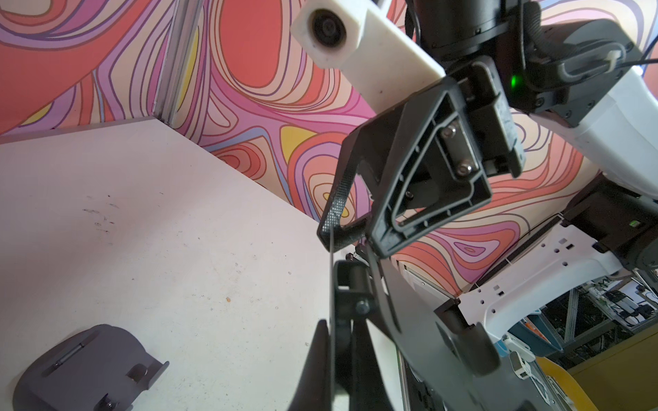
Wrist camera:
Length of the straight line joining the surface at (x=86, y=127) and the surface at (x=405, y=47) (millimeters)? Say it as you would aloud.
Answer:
six hundred seventeen millimetres
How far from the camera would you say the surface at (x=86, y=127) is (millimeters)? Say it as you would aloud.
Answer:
four hundred fifty-five millimetres
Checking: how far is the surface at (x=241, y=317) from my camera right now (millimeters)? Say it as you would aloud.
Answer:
three hundred forty millimetres
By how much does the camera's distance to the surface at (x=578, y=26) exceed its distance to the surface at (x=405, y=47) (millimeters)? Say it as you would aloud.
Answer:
forty millimetres
